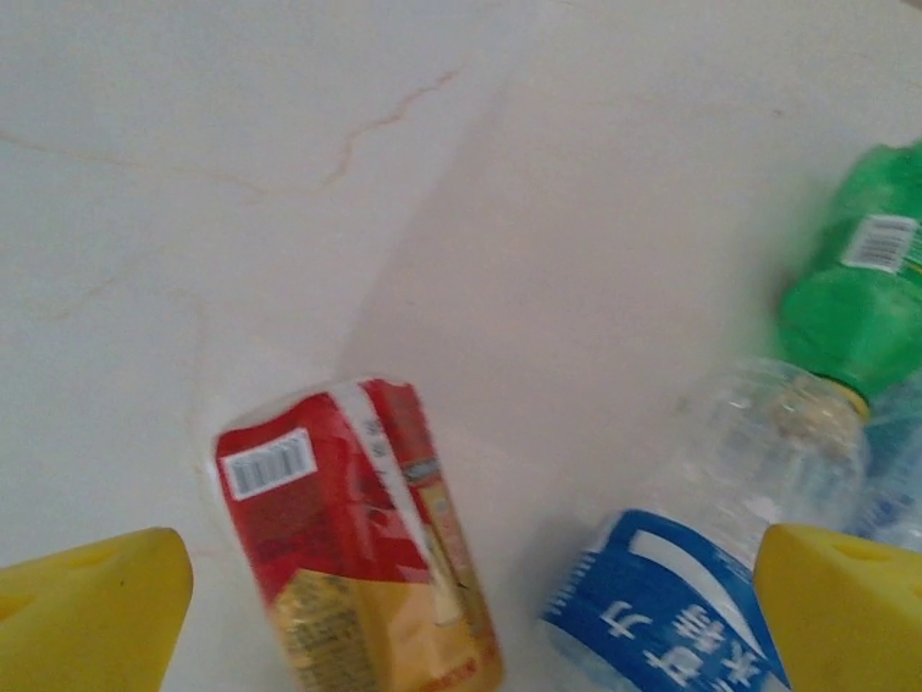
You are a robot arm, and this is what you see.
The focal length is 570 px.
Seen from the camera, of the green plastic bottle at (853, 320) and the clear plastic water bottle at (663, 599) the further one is the green plastic bottle.
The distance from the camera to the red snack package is fourteen centimetres.
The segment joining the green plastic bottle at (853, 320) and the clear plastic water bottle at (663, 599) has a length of fourteen centimetres.
